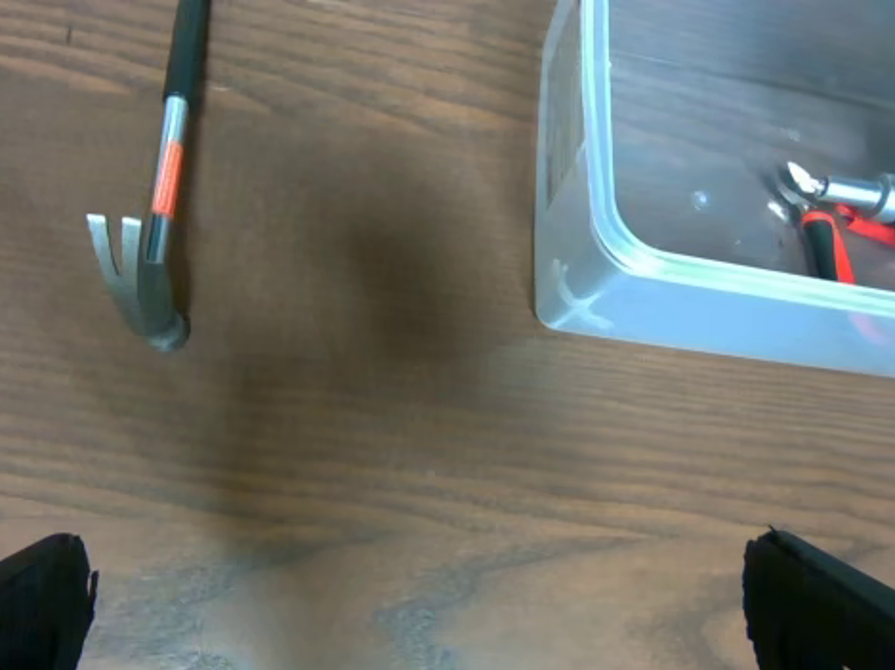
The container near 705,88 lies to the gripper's right.
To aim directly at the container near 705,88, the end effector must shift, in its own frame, up.
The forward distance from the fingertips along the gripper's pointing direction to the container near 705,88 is 0.29 m.
